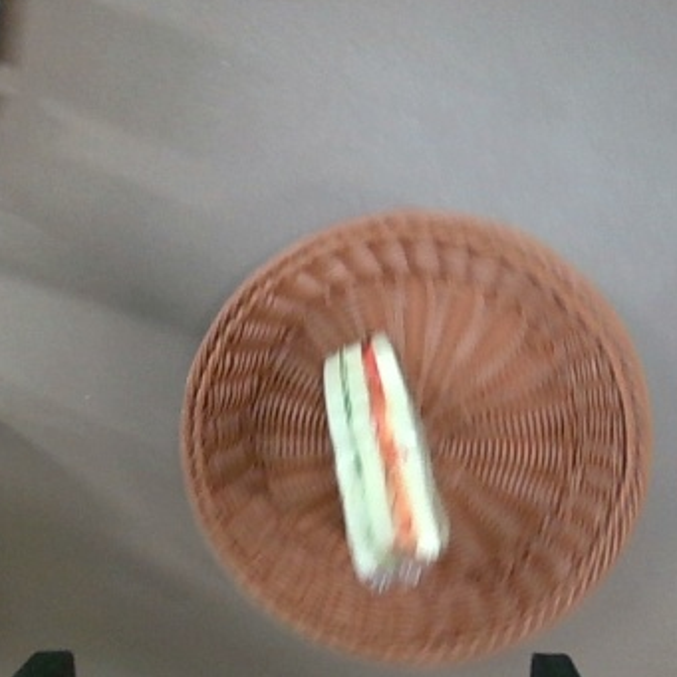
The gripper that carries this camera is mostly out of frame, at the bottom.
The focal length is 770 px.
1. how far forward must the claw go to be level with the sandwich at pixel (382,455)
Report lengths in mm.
286 mm.
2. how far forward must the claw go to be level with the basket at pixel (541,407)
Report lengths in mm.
350 mm.
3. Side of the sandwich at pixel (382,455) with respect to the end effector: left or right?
Right.
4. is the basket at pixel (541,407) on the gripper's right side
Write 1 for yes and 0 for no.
1
